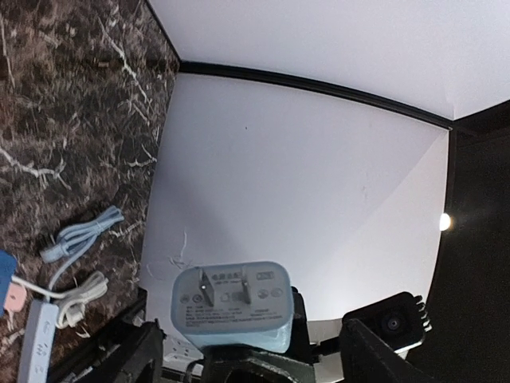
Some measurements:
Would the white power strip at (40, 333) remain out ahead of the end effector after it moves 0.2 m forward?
no

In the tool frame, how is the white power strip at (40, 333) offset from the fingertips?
Go 299 mm left, 208 mm down and 106 mm forward.

